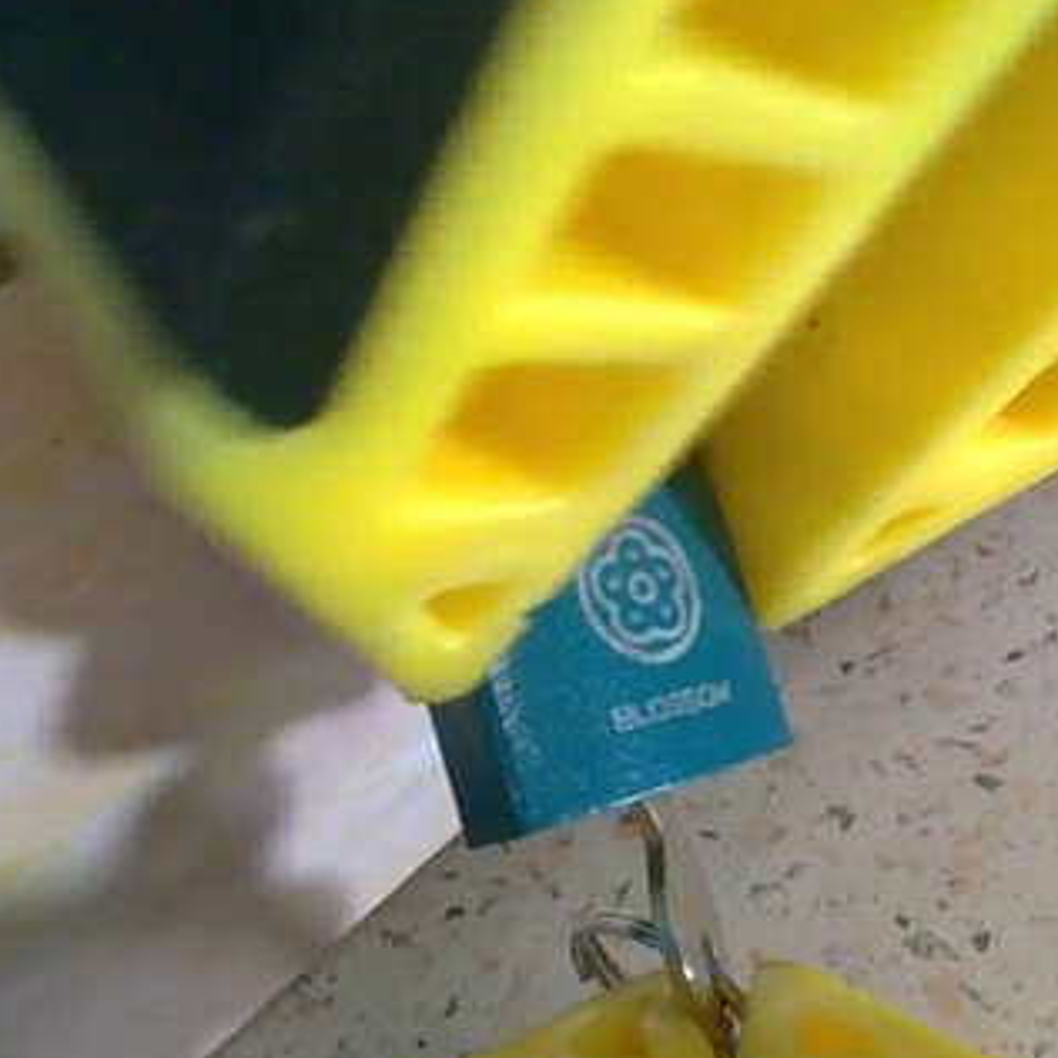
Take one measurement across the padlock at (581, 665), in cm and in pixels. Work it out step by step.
Actual size ≈ 2.1 cm
Edge pixels: (432, 720), (747, 606)
Size in the image = √((747 − 432)² + (720 − 606)²) = 335 px
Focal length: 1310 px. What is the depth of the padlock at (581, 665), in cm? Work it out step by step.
Distance from the camera = focal length × actual size / size in the image = 1310 × 2.1 / 335 = 8.2 cm
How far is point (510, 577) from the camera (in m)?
0.060
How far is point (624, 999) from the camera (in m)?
0.085
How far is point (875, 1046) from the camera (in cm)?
7.9
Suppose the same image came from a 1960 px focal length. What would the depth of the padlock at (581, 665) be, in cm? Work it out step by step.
Distance from the camera = focal length × actual size / size in the image = 1960 × 2.1 / 335 = 12.3 cm
